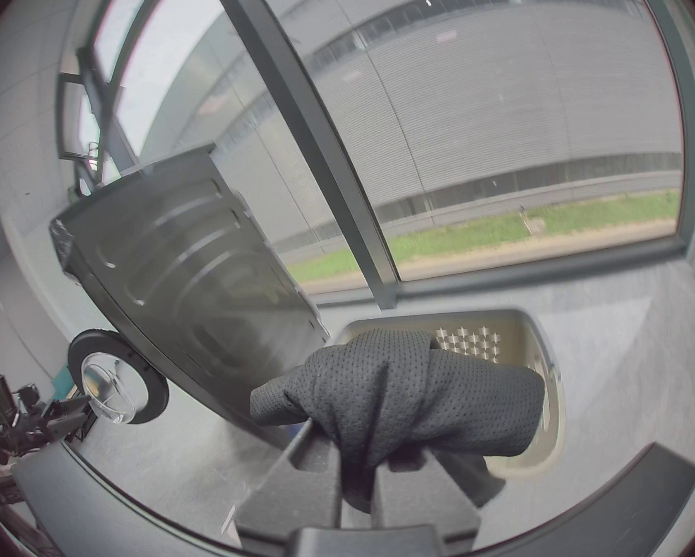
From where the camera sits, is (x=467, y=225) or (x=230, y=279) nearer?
(x=230, y=279)

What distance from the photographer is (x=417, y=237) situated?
849mm

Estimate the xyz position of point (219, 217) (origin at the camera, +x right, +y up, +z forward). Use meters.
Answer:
(-0.296, 0.140, 0.443)

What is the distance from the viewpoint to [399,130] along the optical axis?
609 millimetres

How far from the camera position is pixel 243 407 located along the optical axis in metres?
0.425

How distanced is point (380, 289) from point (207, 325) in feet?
2.111

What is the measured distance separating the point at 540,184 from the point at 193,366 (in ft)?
3.612

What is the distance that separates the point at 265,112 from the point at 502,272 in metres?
1.110

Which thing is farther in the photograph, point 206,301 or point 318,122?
point 318,122

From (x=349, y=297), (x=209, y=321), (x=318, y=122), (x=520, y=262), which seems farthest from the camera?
(x=349, y=297)

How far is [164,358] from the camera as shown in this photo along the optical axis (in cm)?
31.1

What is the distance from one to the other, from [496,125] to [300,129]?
61.0 cm

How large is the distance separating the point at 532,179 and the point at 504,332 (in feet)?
1.942

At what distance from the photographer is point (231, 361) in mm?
427

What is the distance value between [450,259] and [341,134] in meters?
0.659

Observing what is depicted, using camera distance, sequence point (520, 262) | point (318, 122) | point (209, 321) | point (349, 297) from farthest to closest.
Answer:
1. point (349, 297)
2. point (520, 262)
3. point (318, 122)
4. point (209, 321)

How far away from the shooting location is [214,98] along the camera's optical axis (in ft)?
2.148

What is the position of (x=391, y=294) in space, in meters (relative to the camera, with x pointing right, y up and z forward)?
(0.189, -0.068, 0.907)

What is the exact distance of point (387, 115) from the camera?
1.924ft

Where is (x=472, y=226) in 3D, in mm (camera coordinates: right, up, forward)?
(476, 198, 730)

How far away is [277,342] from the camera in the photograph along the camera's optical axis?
542 mm

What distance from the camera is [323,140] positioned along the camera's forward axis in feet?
2.003

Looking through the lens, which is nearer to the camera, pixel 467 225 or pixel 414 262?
pixel 467 225
